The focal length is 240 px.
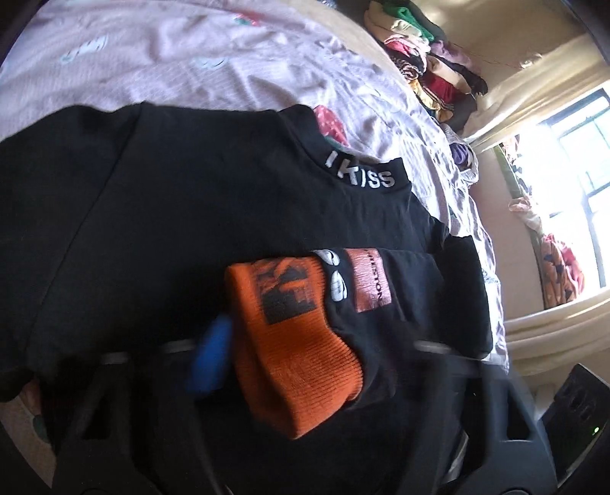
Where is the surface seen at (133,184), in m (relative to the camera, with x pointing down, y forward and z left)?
(-0.026, 0.083, 0.077)

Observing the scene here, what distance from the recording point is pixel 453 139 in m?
1.225

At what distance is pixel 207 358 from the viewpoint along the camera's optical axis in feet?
0.241

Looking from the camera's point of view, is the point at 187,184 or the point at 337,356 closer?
the point at 337,356

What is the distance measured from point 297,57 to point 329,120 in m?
0.136

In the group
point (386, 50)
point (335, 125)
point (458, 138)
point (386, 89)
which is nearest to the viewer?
point (335, 125)

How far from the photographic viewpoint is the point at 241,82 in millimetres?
171

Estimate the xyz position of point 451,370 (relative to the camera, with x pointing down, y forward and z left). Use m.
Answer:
(0.047, 0.064, -0.054)

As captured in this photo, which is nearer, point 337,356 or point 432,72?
point 337,356

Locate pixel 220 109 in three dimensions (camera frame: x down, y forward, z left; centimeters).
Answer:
(-9.3, 13.7, 5.8)

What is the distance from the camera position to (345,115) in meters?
0.260

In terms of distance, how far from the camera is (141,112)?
0.097 metres

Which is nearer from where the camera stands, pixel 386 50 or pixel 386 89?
pixel 386 89

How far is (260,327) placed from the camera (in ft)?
0.266

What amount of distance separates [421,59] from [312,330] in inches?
65.76

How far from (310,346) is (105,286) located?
0.081 m

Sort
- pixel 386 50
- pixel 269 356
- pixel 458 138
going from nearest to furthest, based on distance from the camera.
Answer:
pixel 269 356 → pixel 386 50 → pixel 458 138

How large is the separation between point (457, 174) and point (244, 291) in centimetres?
61.4

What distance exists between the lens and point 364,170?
20.3 cm

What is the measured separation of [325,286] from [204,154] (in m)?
0.096

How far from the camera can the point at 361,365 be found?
0.074 metres

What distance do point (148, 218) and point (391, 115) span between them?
0.427m

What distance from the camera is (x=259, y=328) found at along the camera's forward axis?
3.19 inches
